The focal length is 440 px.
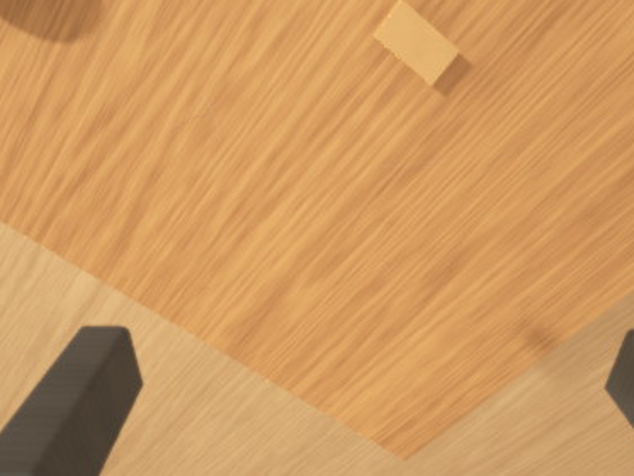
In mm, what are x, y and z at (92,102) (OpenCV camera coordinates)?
(-146, -88, 292)

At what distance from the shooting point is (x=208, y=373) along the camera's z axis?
134.3cm

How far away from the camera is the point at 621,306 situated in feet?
3.933

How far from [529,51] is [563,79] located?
2.9 centimetres

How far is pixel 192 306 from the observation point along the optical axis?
36.1 centimetres

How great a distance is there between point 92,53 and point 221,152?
0.097 m

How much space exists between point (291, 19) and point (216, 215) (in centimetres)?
14.1

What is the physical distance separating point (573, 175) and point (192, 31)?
26.8 cm

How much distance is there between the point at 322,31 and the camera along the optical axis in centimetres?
26.9

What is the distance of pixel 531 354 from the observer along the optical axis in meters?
0.373

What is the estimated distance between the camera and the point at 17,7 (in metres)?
0.268

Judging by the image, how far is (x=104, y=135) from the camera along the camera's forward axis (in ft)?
0.987

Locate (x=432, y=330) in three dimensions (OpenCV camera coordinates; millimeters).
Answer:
(96, 77, 365)

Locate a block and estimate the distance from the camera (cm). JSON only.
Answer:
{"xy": [415, 43], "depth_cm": 25.6}

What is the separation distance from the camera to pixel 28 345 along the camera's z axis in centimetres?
131.5
